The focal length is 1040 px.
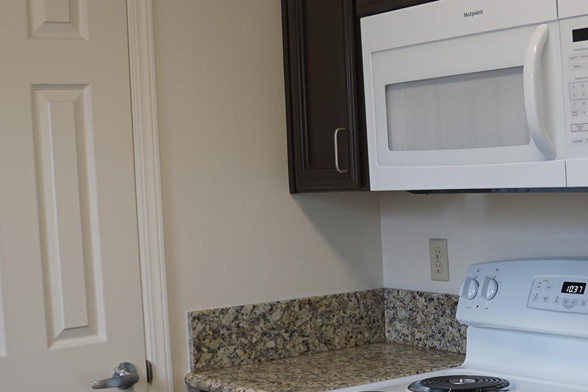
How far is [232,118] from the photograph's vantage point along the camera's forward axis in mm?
2843

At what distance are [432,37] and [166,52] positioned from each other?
76cm

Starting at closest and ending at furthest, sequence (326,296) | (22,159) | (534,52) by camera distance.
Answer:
(534,52)
(22,159)
(326,296)

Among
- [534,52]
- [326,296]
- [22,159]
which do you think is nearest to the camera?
[534,52]

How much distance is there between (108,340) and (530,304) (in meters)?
1.05

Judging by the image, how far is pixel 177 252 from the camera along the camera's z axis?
2747 mm

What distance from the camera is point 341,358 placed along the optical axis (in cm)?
284

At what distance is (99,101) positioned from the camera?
8.59ft

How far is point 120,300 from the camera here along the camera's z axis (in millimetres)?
2661

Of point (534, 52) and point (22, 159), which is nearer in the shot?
point (534, 52)

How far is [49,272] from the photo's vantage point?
2.57 meters

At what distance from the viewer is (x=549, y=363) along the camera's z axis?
2.42m

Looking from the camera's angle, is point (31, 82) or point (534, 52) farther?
point (31, 82)

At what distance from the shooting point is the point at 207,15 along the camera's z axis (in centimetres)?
279

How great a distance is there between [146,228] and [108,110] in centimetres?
31

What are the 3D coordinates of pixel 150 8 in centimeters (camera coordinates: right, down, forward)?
(-35, -47, 269)

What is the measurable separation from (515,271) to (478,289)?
0.12 m

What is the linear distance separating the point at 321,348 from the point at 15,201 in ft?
3.12

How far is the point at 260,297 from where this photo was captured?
288 cm

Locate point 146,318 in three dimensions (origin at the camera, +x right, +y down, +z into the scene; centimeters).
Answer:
(-37, 31, 270)

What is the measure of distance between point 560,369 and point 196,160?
3.55 feet

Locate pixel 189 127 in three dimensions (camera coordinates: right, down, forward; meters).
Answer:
(-0.27, -0.18, 2.77)

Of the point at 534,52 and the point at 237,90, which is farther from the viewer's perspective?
the point at 237,90
